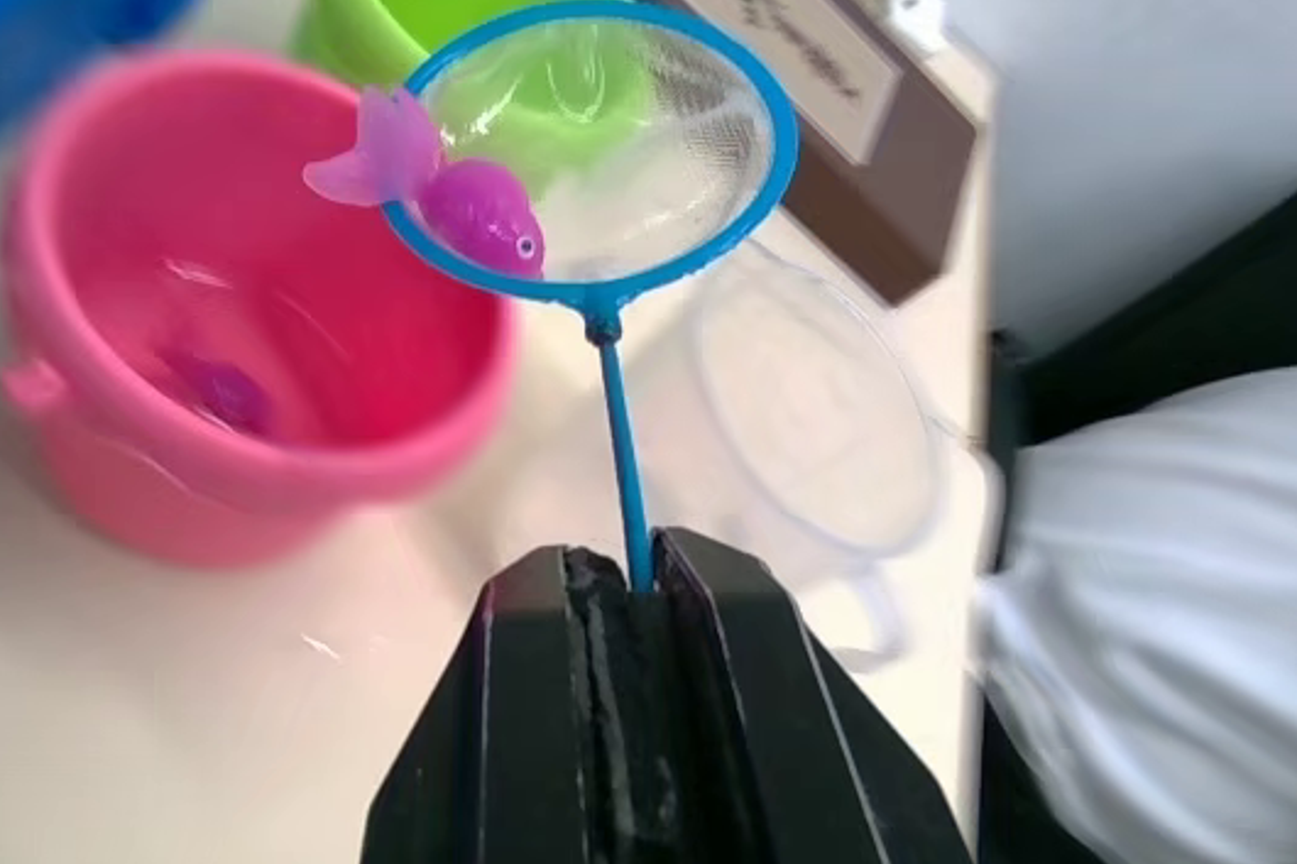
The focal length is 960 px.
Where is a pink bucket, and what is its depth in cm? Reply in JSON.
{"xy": [231, 304], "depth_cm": 27.2}
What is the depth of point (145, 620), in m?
0.241
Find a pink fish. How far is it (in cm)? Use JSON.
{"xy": [451, 184], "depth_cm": 17.0}
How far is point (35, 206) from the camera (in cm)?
18.6
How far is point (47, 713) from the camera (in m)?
0.222
